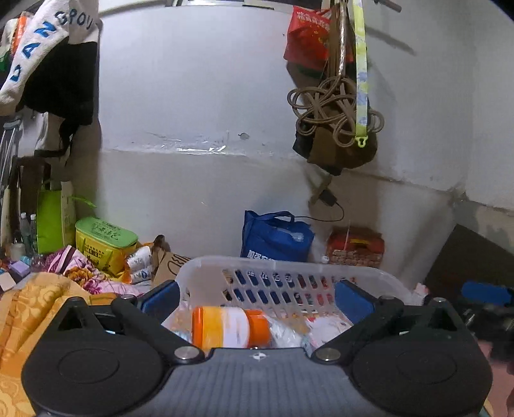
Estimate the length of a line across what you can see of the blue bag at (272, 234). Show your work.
Physical span ≈ 27.3 cm
Endpoints: (242, 232), (314, 238)
Span in pixels = √((314 − 242)² + (238 − 232)²) = 72 px
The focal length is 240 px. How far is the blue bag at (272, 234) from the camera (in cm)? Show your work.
Distance = focal length × physical span / span in pixels = 240 × 27.3 / 72 = 91.0 cm
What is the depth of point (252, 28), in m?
0.71
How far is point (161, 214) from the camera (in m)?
0.94
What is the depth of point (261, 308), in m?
0.31
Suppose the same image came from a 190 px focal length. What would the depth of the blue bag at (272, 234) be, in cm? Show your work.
Distance = focal length × physical span / span in pixels = 190 × 27.3 / 72 = 72.0 cm
